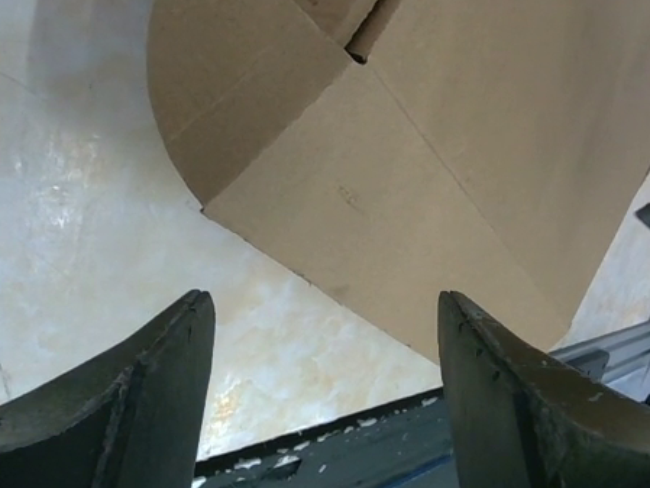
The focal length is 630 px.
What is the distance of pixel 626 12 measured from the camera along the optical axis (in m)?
0.27

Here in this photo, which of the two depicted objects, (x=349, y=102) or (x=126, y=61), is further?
(x=126, y=61)

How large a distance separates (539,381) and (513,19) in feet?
0.51

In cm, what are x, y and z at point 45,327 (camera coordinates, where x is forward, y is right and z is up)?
(21.2, -9.5, -2.8)

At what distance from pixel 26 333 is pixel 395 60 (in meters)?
0.15

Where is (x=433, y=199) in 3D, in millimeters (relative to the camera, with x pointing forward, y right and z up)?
(218, 38, 16)

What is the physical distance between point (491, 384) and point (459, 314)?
2.7 cm

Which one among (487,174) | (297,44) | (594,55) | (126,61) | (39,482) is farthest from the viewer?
(594,55)

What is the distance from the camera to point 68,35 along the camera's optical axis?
0.589 ft

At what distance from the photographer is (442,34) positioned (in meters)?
0.18

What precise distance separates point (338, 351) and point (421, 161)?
158mm

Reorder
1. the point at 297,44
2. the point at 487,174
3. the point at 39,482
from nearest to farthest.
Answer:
the point at 39,482 → the point at 297,44 → the point at 487,174

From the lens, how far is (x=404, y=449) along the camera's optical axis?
0.43 metres

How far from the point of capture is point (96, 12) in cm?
18.2

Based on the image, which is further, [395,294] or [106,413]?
[395,294]

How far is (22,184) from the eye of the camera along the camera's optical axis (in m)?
0.19

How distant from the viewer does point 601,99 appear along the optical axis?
0.931 ft

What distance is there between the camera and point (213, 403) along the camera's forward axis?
28.4 centimetres

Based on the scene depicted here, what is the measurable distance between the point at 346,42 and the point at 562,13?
0.363 feet

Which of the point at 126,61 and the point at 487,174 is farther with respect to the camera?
the point at 487,174

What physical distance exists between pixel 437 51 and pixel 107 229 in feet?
0.41

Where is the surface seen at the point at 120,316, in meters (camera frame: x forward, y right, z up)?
(0.231, -0.075, -0.027)

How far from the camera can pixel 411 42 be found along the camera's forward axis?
17.6 cm
